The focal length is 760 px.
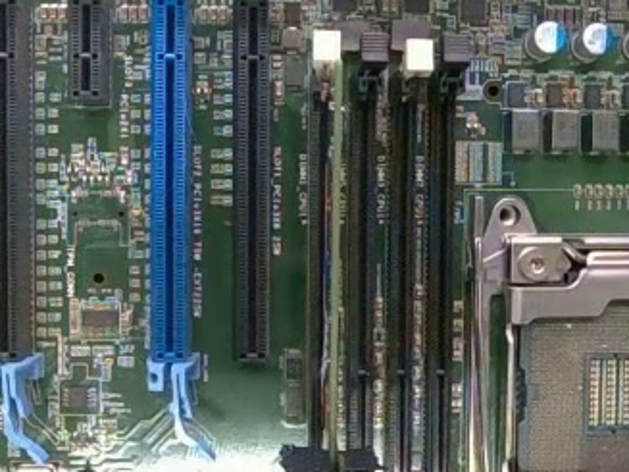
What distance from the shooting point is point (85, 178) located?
0.642ft

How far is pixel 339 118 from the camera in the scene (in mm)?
188

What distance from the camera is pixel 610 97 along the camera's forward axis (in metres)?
0.202

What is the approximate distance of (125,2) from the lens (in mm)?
195

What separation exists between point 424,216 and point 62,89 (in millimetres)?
100

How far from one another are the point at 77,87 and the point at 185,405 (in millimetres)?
84

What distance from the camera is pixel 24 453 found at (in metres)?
0.197

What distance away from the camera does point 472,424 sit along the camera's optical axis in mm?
201

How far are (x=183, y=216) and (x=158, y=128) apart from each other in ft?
0.076

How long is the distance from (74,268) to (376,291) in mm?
79

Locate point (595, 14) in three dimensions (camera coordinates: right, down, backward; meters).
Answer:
(0.074, -0.059, -0.201)

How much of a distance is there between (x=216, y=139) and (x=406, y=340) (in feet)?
0.237

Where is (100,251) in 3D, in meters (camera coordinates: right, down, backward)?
(-0.056, 0.004, -0.196)

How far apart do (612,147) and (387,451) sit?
0.099 m

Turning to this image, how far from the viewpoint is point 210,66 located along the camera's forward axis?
7.73 inches

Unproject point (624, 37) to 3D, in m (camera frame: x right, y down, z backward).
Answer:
(0.082, -0.053, -0.201)

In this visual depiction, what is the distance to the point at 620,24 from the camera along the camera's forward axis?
7.94 inches

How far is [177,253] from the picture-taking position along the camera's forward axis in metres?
0.192
